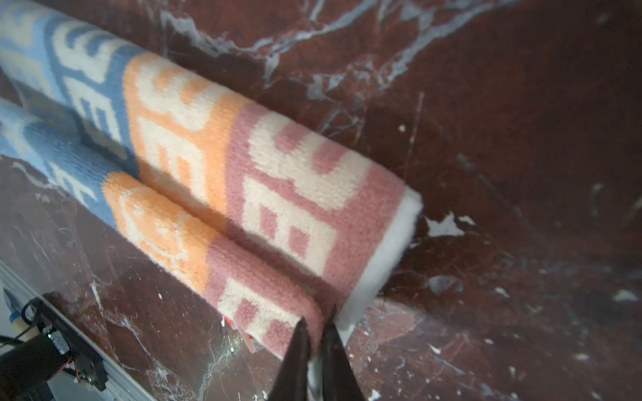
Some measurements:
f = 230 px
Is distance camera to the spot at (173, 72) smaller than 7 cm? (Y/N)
N
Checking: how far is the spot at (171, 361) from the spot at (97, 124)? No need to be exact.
22 cm
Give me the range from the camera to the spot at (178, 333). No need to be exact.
20 cm
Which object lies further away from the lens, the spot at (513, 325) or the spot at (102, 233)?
the spot at (102, 233)
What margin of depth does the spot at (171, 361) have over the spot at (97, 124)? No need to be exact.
11 cm
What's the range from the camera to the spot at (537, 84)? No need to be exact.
6 cm
